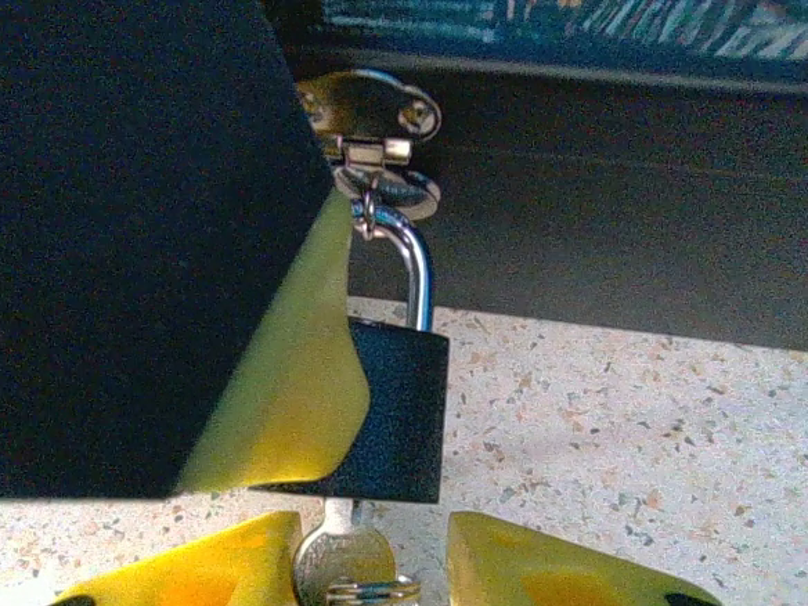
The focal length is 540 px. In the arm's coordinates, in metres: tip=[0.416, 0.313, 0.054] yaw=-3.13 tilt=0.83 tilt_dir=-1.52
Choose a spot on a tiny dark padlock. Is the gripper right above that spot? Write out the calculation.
Tiny dark padlock: pixel (390, 462)
Going straight down, the gripper lands at: (375, 538)
Gap right in the image ~ 0.003 m
Gap up in the image ~ 0.011 m
Image right, in the arm's axes = (cos(yaw), sin(yaw)) = (cos(-3.13), sin(-3.13)) = (-1.000, -0.012)
Image up, in the arm's axes = (-sin(yaw), cos(yaw)) = (0.012, -1.000)
Move = gap right * image right + gap up * image up = 0.003 * (-1.000, -0.012) + 0.011 * (0.012, -1.000) = (-0.003, -0.011) m
Target = tip + move = (0.416, 0.313) + (-0.003, -0.011) = (0.413, 0.302) m
Length of the move = sqrt((-0.003)**2 + (-0.011)**2) = 0.011 m
Lined up (within 0.02 m)? 0.011 < 0.02, so yes
